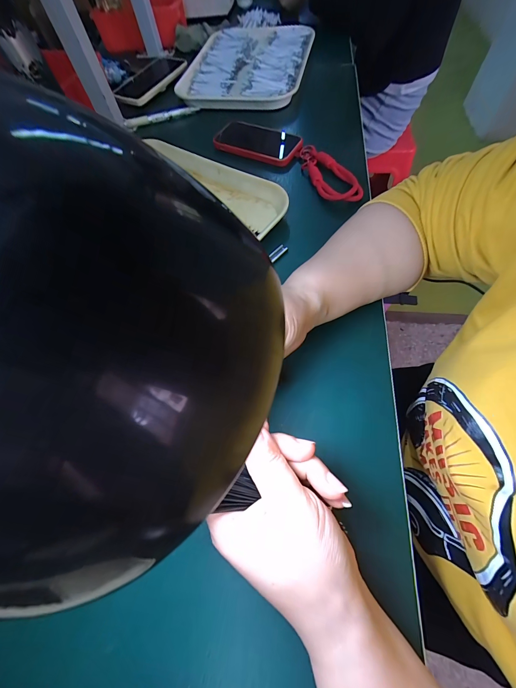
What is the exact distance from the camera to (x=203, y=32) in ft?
2.080

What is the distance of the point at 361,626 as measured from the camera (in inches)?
4.95

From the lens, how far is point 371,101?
80.1 cm

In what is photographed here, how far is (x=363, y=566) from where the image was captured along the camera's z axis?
189 millimetres

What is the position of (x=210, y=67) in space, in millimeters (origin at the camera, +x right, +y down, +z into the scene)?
(-95, -556, 549)

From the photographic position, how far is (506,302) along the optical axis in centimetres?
19.7

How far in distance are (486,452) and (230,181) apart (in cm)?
41.4

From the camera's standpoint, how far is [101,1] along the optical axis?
61.2 cm

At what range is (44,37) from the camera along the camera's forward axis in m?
0.399

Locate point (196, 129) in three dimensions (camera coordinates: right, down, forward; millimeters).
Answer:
(-114, -398, 507)

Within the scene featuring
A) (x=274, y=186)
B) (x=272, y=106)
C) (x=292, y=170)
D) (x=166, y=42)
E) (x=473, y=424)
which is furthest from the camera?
(x=166, y=42)

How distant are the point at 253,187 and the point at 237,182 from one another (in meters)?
0.027

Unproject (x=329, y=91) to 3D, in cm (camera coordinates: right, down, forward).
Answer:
(16.6, -58.6, 63.2)

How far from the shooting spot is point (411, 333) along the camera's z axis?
1112 millimetres

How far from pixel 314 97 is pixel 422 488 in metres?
0.824

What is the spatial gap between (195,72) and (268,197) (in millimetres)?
416

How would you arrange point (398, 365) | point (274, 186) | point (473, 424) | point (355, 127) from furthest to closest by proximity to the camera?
point (398, 365) > point (355, 127) > point (274, 186) > point (473, 424)

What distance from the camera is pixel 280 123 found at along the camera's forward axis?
0.521 meters

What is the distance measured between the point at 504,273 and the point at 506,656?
25.0 cm

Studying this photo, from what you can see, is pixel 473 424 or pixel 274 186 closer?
pixel 473 424

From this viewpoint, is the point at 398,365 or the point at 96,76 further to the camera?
the point at 398,365

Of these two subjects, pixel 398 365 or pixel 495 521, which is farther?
pixel 398 365

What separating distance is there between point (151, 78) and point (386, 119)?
0.675 meters
